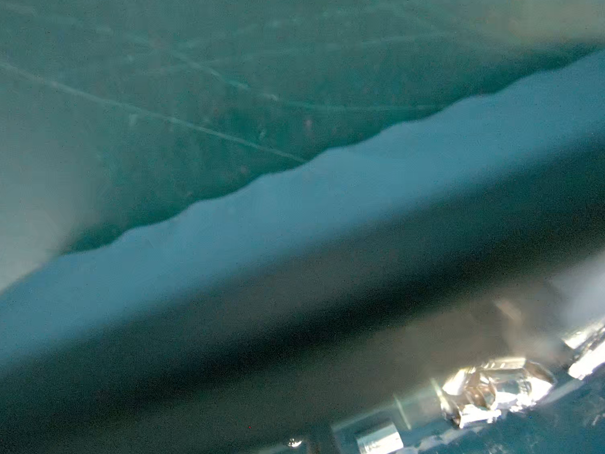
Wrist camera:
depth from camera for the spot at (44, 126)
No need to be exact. 0.05 meters
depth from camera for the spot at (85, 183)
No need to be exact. 0.06 meters
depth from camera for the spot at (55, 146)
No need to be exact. 0.05 meters
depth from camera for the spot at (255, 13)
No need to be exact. 0.05 meters
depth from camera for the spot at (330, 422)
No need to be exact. 0.12 meters
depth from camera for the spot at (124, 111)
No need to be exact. 0.05 meters
